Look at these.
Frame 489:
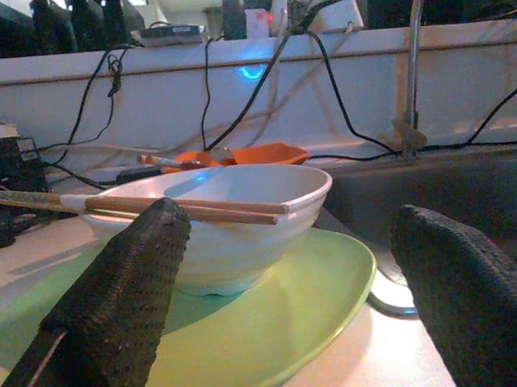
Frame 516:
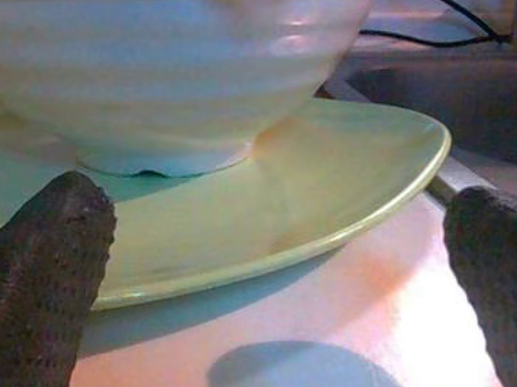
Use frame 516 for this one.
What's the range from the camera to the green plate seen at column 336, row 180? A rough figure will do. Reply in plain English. The scene depth at the green plate seen at column 336, row 180 is 0.19 m.
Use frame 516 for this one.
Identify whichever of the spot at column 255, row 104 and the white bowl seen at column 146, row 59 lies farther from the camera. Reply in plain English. Between the spot at column 255, row 104 and the white bowl seen at column 146, row 59, the one lying at greater depth is the spot at column 255, row 104.
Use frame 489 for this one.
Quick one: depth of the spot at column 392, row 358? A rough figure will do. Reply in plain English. The camera sees the spot at column 392, row 358 at a depth of 0.16 m.
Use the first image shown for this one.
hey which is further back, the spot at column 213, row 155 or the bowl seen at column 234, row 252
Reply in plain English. Checking the spot at column 213, row 155 against the bowl seen at column 234, row 252, the farther from the camera turns out to be the spot at column 213, row 155.
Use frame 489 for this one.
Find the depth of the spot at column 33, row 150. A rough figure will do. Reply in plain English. The camera sees the spot at column 33, row 150 at a depth of 0.54 m.
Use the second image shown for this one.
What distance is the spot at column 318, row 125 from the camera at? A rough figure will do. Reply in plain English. From where the picture was taken, the spot at column 318, row 125 is about 0.23 m away.
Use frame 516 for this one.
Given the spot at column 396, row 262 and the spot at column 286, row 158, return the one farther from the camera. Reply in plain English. Out of the spot at column 396, row 262 and the spot at column 286, row 158, the one further from the camera is the spot at column 286, row 158.
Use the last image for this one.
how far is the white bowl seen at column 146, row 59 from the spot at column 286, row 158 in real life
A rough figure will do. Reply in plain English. distance from the spot at column 286, row 158 to the white bowl seen at column 146, row 59 is roughly 0.08 m
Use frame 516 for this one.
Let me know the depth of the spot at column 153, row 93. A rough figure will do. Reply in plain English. From the lens, the spot at column 153, row 93 is about 0.16 m away.
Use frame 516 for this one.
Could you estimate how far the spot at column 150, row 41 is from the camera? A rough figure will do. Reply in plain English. The z-distance from the camera to the spot at column 150, row 41 is 0.14 m.
